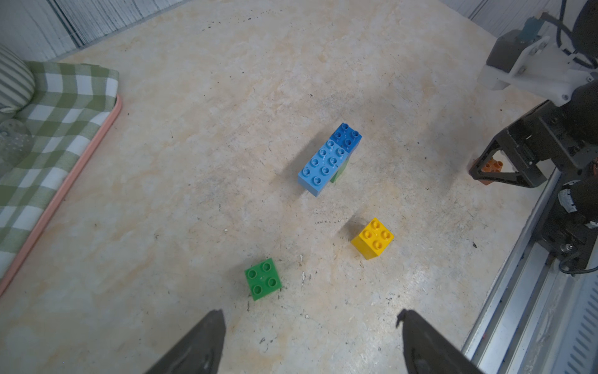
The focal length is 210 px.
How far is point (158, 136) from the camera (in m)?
0.307
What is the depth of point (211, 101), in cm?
33.6
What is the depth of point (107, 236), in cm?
25.5
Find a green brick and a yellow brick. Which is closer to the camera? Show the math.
Green brick: pixel (260, 274), depth ≈ 22.1 cm
Yellow brick: pixel (372, 240), depth ≈ 24.4 cm
Depths: 22.1 < 24.4
Answer: green brick
